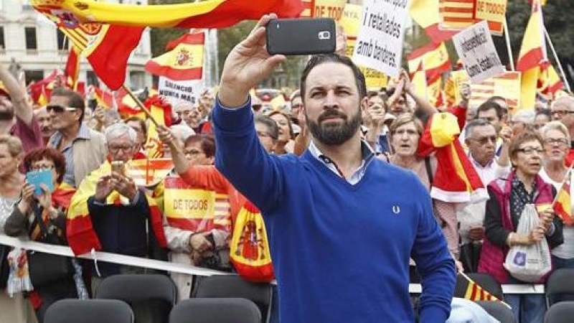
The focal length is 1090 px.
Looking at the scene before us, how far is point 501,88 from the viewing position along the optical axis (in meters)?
13.6

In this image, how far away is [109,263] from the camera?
7539 mm

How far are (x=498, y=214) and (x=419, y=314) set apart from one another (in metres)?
3.40

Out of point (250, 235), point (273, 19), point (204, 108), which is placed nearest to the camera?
point (273, 19)

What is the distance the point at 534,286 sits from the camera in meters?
7.19

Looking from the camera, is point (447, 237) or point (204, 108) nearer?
point (447, 237)

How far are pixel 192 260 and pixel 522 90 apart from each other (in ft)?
26.5

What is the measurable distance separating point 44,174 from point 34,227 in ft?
1.63

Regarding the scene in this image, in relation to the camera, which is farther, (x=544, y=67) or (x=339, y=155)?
(x=544, y=67)

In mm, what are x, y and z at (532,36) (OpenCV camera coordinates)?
(3170, -1620, 14055)

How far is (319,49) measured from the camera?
3.31 m

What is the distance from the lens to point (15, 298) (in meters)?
7.38

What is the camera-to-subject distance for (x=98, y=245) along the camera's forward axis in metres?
7.40

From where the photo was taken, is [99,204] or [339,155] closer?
[339,155]

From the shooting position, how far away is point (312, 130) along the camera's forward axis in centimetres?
357

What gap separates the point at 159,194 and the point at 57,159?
2.47ft

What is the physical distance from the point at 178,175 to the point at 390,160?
1476mm

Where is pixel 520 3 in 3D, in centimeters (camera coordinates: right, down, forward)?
(901, -608, 4191)

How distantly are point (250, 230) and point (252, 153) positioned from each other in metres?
3.56

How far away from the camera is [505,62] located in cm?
3981

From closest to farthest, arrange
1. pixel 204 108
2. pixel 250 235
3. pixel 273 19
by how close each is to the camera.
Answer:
pixel 273 19 < pixel 250 235 < pixel 204 108

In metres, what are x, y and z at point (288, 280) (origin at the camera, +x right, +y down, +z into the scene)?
(0.01, 0.39, 3.57)

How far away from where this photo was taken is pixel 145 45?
242 ft
